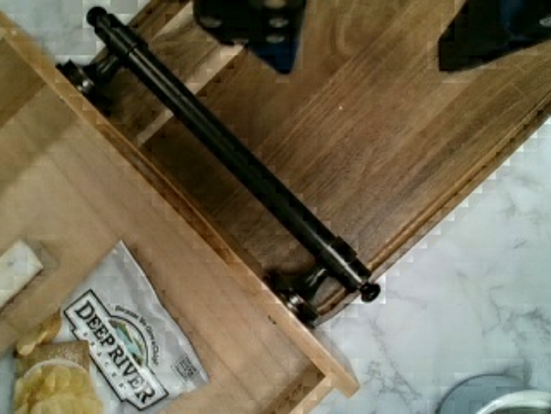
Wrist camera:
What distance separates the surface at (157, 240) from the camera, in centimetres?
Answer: About 44.1cm.
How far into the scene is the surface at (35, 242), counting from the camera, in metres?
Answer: I'd say 0.437m.
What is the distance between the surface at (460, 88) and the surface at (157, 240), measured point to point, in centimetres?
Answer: My estimate is 28.3cm.
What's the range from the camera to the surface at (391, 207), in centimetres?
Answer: About 44.5cm.
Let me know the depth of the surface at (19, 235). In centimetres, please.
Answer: Depth: 44.9cm.
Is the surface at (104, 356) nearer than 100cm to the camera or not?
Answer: yes
